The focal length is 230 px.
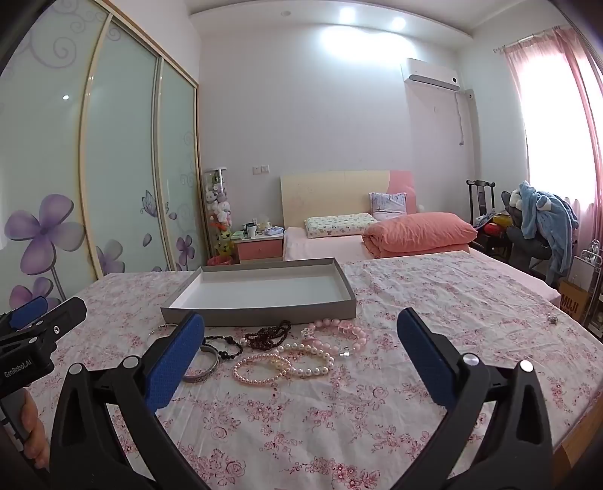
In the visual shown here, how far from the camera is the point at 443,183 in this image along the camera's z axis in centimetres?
244.7

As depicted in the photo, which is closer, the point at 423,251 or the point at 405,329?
the point at 405,329

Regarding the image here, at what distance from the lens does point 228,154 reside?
2.29 meters

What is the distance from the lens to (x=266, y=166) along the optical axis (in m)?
2.34

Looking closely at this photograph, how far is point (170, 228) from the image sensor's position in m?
1.66

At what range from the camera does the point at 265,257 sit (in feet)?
7.22

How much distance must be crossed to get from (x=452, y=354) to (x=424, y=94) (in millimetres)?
3210

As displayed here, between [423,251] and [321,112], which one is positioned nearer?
[423,251]

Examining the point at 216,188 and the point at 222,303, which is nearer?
the point at 222,303

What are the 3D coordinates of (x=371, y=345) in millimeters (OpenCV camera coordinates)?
(93, 133, 276)

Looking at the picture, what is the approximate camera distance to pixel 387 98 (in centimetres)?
218.0

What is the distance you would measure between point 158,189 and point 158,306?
1.45m

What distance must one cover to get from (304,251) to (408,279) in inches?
49.72

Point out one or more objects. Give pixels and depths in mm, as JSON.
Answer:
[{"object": "shallow grey tray", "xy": [260, 315], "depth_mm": 335}, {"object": "wide silver cuff", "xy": [203, 368], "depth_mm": 250}, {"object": "floral cloth", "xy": [452, 313], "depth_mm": 311}]

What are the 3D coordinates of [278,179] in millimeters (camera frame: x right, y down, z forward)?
(-241, -690, 2379)

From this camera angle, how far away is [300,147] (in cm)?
230.8

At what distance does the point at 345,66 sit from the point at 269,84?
0.90m

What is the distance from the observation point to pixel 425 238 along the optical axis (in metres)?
1.23
